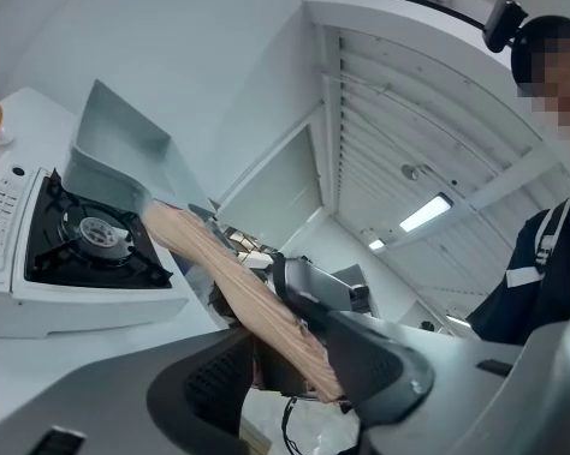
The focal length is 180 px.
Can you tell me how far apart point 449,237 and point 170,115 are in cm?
350.1

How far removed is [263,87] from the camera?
127.1cm

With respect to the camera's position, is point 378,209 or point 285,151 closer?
point 285,151

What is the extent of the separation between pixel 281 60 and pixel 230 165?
1.03 metres

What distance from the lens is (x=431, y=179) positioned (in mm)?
1746

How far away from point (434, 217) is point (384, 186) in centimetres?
113.6

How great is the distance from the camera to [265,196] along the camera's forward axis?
2.80m

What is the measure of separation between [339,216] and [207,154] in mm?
4027

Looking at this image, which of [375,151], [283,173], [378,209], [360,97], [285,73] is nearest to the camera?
[285,73]

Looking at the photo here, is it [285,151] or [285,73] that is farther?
[285,151]

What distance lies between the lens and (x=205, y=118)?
1147 mm

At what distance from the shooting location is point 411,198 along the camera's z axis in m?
2.31

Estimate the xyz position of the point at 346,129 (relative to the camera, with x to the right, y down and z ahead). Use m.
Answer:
(0.866, -1.400, 2.299)

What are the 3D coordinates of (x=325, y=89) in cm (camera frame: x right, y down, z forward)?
(42.2, -149.7, 165.3)

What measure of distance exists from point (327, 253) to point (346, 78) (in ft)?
12.34

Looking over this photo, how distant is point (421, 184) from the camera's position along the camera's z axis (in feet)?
6.37

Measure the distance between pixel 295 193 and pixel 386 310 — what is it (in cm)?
364.8

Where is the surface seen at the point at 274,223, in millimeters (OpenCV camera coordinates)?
(-213, -75, 3753)

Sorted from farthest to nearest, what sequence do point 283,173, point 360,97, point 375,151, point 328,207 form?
point 328,207, point 283,173, point 375,151, point 360,97

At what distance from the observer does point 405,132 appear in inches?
61.63

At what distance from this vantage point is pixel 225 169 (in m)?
1.64

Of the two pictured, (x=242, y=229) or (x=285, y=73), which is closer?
(x=285, y=73)

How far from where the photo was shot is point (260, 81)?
47.51 inches
